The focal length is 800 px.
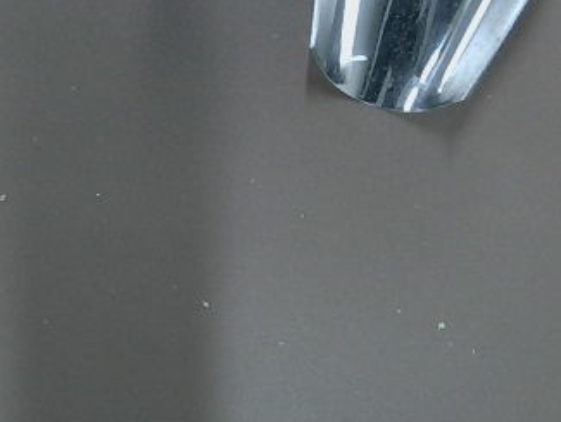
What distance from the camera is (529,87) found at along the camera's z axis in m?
0.345

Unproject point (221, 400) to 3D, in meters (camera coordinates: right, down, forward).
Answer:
(-0.026, 0.084, 0.357)

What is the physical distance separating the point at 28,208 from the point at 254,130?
4.22 inches

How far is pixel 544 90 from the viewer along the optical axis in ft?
1.133

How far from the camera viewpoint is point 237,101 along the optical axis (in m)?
0.348

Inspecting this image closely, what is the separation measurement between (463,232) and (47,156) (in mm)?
186

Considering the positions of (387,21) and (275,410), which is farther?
(275,410)

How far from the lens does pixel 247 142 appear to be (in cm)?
34.9

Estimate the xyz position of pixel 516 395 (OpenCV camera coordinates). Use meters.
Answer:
(0.102, 0.079, 0.354)

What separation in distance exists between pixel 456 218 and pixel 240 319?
10.4 centimetres

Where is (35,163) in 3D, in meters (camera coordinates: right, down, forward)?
(-0.110, -0.021, 0.352)

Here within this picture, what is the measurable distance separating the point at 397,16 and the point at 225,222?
0.374ft

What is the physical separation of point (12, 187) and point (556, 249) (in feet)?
0.786

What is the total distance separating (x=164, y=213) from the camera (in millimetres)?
352

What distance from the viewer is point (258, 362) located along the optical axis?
35.5 cm

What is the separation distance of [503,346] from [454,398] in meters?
0.031

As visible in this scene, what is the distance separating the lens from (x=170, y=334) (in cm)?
35.5

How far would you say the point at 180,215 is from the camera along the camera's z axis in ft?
1.155

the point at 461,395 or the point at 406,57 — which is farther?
the point at 461,395

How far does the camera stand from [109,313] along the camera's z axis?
355 millimetres

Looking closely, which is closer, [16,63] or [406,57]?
[406,57]
